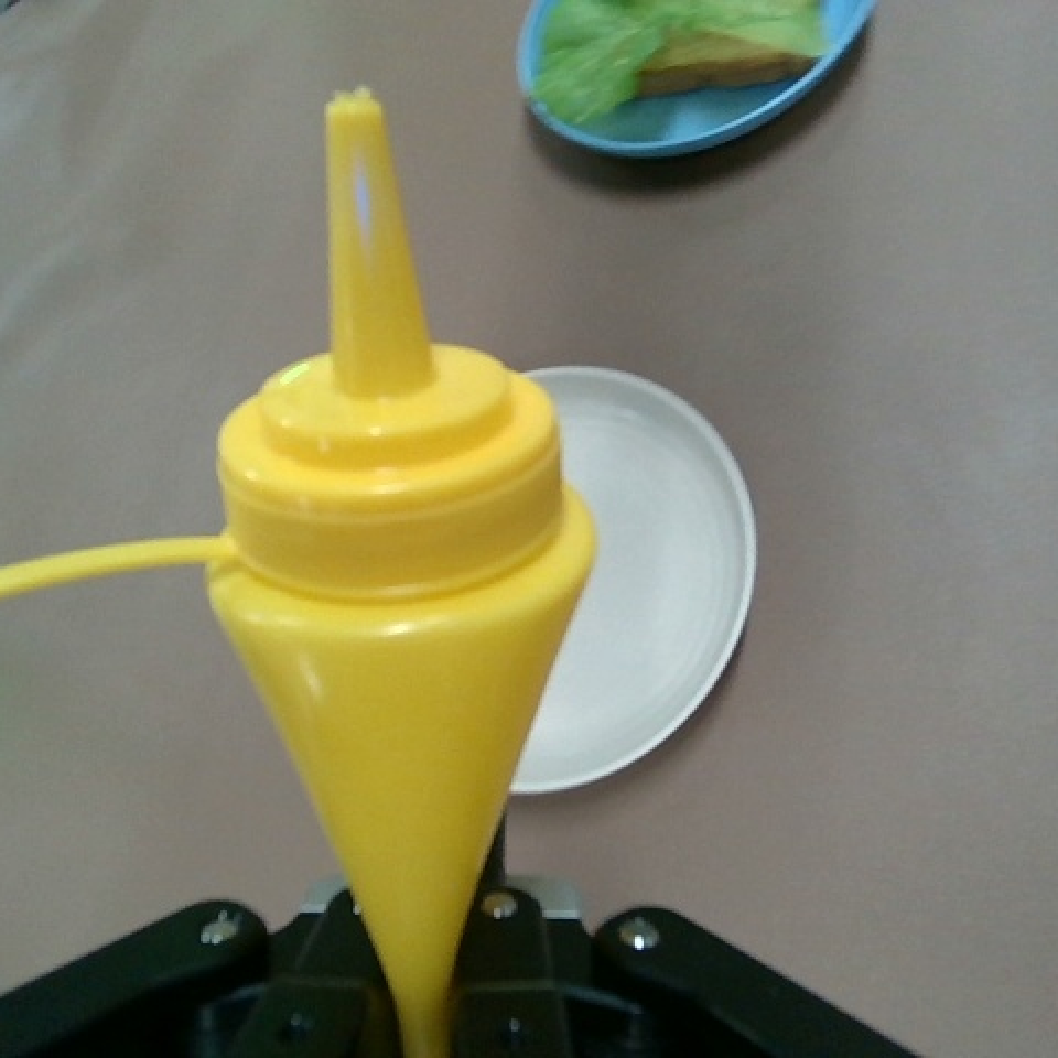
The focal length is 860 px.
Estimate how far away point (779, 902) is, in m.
0.326
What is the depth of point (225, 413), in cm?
52.9
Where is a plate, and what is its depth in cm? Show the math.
Position in the image: (660, 618)
Edge pixels: (630, 764), (646, 381)
Apparent size = √((646 - 630)² + (764 - 381)²) = 383 px
Physical size ≈ 17.1 cm
Depth = focal length × physical size / apparent size = 860 × 17.1 / 383 = 38.4 cm
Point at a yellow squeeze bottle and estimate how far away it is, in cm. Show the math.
Position in the image: (395, 589)
Edge pixels: (227, 528), (565, 626)
Apparent size = √((565 - 227)² + (626 - 528)²) = 352 px
Physical size ≈ 4.0 cm
Depth = focal length × physical size / apparent size = 860 × 4.0 / 352 = 9.8 cm
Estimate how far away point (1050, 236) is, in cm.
37.0
